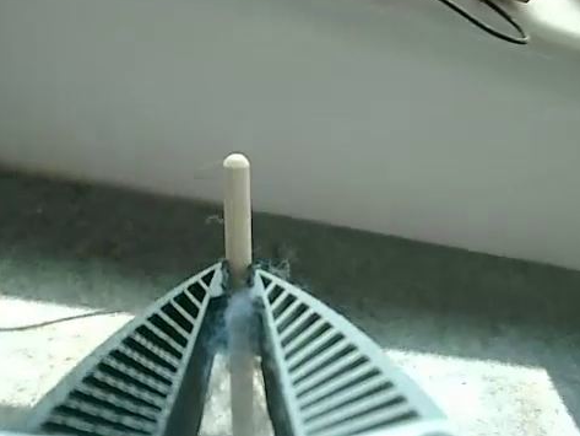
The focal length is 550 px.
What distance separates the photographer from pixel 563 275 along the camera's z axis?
68.2 centimetres

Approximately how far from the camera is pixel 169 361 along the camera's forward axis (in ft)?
0.33

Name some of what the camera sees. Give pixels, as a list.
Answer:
- single wooden chopstick (237,211)

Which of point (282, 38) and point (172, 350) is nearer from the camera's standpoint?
point (172, 350)

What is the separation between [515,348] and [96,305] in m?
0.41

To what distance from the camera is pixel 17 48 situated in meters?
0.40

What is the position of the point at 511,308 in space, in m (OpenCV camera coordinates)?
(0.235, 0.096, 0.611)

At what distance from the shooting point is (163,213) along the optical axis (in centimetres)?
52.5

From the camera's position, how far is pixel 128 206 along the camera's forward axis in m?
0.51

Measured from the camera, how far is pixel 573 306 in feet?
2.13

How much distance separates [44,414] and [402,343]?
18.67 inches

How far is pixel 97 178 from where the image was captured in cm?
51.1

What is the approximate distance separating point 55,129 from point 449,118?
1.096 feet

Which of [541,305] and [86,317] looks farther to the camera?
[541,305]

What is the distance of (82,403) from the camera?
8.8 centimetres

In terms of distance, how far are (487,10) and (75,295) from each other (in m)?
0.36

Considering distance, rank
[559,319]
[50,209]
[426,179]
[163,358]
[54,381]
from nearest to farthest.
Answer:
1. [163,358]
2. [54,381]
3. [50,209]
4. [426,179]
5. [559,319]

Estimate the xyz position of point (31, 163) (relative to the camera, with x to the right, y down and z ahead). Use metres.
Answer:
(-0.235, -0.049, 0.489)
